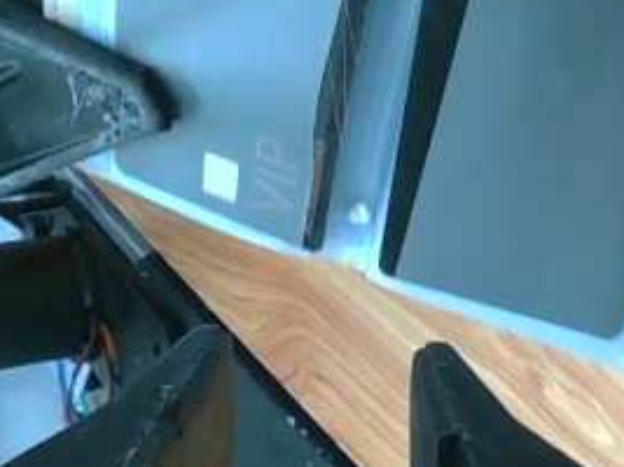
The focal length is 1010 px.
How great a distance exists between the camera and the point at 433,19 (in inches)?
7.24

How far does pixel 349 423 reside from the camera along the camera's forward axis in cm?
33.8

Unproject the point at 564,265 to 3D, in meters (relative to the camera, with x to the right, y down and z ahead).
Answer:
(0.052, 0.006, 0.202)

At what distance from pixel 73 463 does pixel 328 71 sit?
0.117 m

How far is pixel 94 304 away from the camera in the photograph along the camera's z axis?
49.9cm

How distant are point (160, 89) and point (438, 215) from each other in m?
0.065

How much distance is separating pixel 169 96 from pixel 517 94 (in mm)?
75

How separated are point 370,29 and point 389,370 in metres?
0.149

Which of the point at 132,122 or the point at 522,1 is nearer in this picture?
the point at 522,1

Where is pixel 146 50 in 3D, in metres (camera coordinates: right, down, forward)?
(-0.035, -0.039, 0.213)

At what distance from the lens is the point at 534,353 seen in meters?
0.259

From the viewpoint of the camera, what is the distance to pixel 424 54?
0.188m

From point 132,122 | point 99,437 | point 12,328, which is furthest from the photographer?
point 12,328

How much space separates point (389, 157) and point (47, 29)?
3.06 inches

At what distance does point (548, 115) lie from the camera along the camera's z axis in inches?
7.34

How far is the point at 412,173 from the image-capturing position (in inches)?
7.98

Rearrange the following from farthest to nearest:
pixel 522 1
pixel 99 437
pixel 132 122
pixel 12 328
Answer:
pixel 12 328, pixel 132 122, pixel 522 1, pixel 99 437

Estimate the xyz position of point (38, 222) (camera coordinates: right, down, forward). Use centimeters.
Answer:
(-15.0, -0.6, 55.9)

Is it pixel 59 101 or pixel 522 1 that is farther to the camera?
pixel 59 101

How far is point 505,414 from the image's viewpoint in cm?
10.8

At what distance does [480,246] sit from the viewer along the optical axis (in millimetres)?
206

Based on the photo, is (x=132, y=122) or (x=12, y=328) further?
(x=12, y=328)

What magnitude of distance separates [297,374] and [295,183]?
16.2 cm
